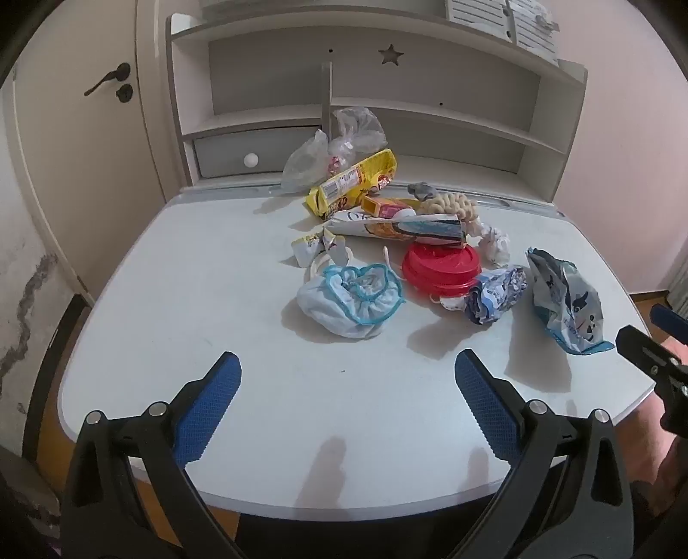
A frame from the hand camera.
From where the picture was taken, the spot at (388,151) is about 32.2 centimetres away.
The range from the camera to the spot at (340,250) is 24.4 centimetres.
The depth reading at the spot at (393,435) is 15.6 centimetres.
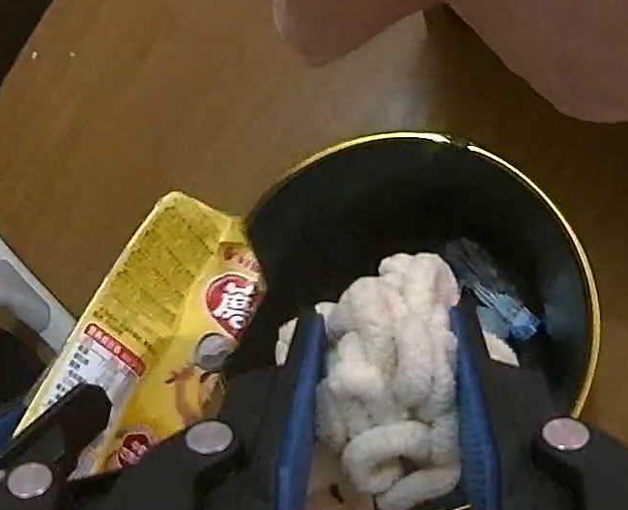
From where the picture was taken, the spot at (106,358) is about 17.4 centimetres away.
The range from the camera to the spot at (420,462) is 10.6 centimetres.
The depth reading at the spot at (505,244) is 43.9 centimetres.
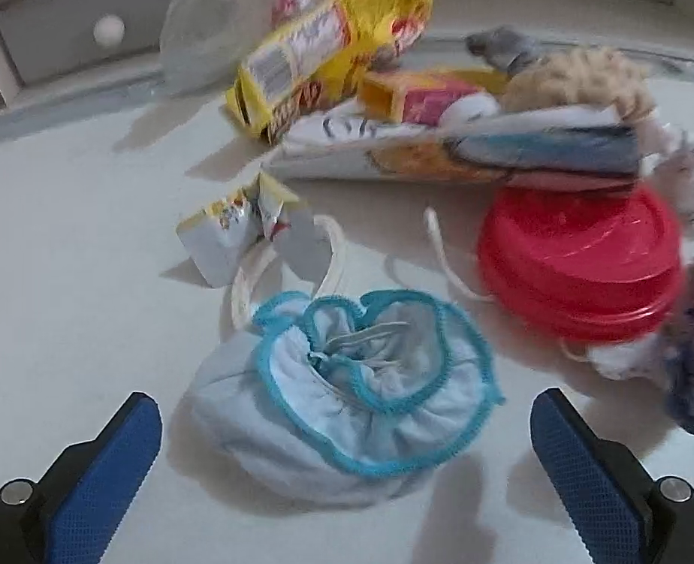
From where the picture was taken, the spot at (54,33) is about 28.2 centimetres away.
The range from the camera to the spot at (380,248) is 18.2 centimetres.
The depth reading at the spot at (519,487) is 12.3 centimetres.
